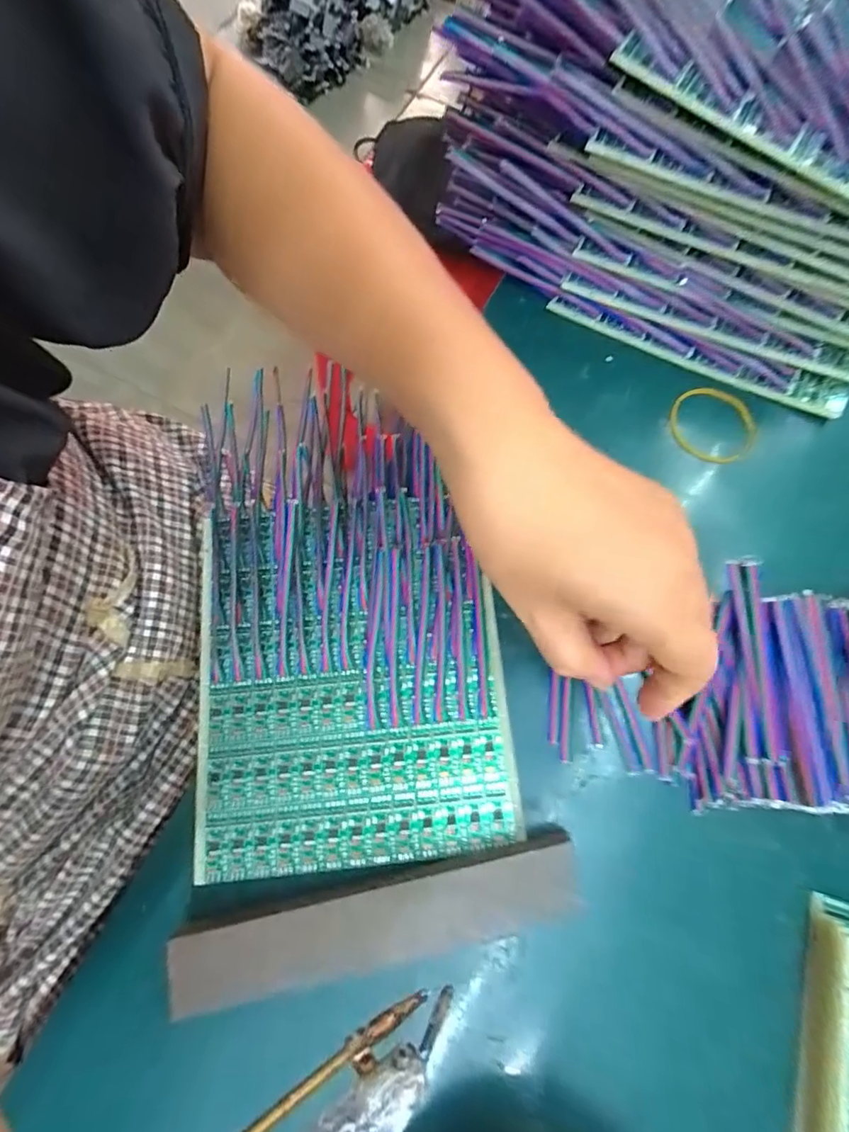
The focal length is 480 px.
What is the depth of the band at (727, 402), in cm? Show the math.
Edge pixels: (667, 425), (756, 426)
True size ~ 5.7 cm
Size in the image = sqrt((756 - 667)**2 + (426 - 425)**2) = 89 px
Distance from the camera = focal length * true size / size in the image = 480 * 5.7 / 89 = 30.7 cm
